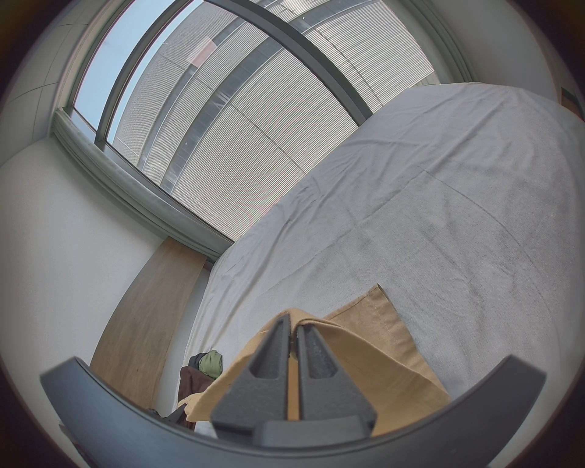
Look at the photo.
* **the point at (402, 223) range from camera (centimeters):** 27
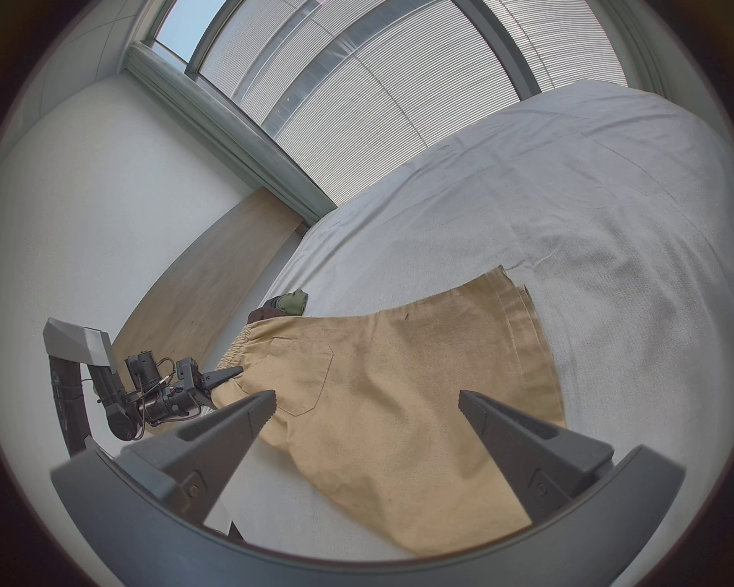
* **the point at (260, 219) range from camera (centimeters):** 113
